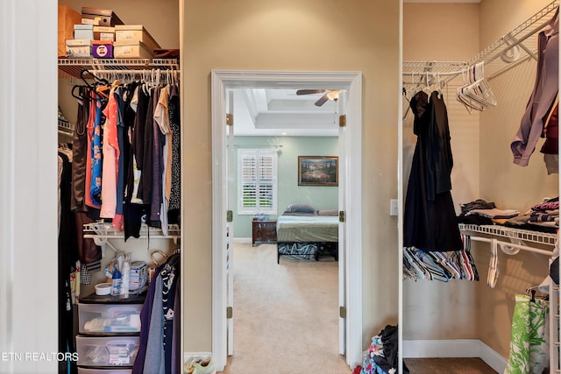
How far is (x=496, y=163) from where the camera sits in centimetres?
171

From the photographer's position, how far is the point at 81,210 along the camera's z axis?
158 centimetres

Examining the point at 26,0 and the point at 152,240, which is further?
the point at 152,240

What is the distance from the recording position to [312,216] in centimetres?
371

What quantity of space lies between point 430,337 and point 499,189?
1118 mm

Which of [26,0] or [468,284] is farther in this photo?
[468,284]

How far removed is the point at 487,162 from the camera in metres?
1.76

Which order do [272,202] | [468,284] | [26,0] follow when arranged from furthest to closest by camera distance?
[272,202] → [468,284] → [26,0]

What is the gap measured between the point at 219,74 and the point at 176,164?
66 cm

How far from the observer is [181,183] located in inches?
62.4

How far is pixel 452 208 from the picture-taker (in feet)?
4.88

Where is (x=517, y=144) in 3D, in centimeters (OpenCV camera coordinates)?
(118, -21, 128)

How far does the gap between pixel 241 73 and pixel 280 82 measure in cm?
27

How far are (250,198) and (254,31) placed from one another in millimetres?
2105

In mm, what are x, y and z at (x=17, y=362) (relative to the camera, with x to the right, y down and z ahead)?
(-437, 291, 430)

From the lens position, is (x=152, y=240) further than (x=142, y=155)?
Yes

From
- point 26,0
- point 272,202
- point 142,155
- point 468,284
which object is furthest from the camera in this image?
point 272,202

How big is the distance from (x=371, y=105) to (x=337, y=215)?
0.88m

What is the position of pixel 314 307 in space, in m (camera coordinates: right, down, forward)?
(0.32, 1.15, 2.46)

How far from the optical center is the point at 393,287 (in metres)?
1.72

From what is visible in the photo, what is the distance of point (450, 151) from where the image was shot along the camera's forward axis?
4.87 feet

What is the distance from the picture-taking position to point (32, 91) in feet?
1.44

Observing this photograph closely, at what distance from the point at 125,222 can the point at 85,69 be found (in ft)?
3.44
